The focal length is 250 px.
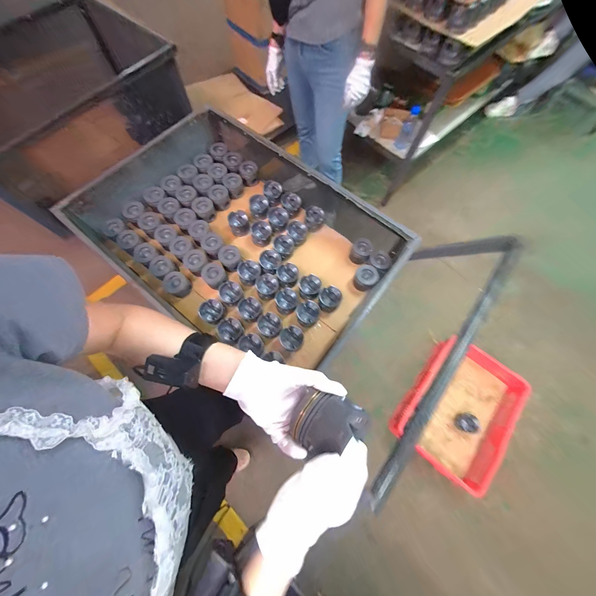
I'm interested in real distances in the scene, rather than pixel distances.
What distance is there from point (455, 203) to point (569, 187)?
38.88 inches

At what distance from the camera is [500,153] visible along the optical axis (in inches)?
76.59

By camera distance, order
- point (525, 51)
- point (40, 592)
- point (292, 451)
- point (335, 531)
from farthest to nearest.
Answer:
point (525, 51)
point (335, 531)
point (292, 451)
point (40, 592)

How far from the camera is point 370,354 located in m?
1.184

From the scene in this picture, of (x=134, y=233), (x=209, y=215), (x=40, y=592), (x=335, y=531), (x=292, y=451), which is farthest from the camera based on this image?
(x=335, y=531)

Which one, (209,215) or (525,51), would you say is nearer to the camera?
(209,215)

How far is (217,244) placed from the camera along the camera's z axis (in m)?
1.040

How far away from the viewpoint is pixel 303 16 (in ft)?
2.901

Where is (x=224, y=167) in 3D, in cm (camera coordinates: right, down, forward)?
(-34.6, -61.4, 119.4)

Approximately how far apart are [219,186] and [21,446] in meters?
1.156

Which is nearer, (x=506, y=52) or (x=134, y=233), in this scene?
(x=134, y=233)

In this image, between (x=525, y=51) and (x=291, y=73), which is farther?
(x=525, y=51)

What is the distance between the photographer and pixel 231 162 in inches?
47.85

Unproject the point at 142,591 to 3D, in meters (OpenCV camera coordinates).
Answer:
(-0.137, 0.259, 0.224)

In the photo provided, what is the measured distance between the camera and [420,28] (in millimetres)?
1049

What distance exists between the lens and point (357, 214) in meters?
1.340

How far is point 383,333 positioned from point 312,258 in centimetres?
48.3

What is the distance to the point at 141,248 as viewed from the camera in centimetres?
102.3

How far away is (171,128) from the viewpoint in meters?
1.057

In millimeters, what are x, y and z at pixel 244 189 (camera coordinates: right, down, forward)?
(-257, -520, 1223)

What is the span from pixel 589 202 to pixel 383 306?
81.31 inches

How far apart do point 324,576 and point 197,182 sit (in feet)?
6.221

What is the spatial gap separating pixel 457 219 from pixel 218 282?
1.646 meters
